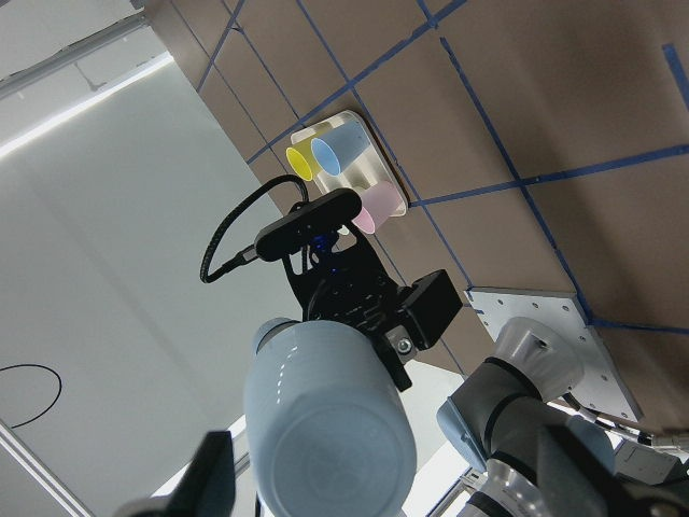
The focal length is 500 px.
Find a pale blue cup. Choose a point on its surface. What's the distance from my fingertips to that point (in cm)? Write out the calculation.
Where the fingertips would meet: pixel (383, 439), depth ≈ 16.0 cm
Pale blue cup: pixel (338, 145), depth ≈ 85.6 cm
Ahead = object depth − fingertip depth = 85.6 − 16.0 = 69.6 cm
Right of the fingertips ≈ -2.6 cm
Down from the fingertips ≈ -25.0 cm
Straight-line distance = √(ahead² + right² + down²) = √(69.6² + (-2.6)² + (-25.0)²) = 74.0 cm
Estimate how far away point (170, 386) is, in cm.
205.7
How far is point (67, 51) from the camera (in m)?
1.331
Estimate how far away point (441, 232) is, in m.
0.914
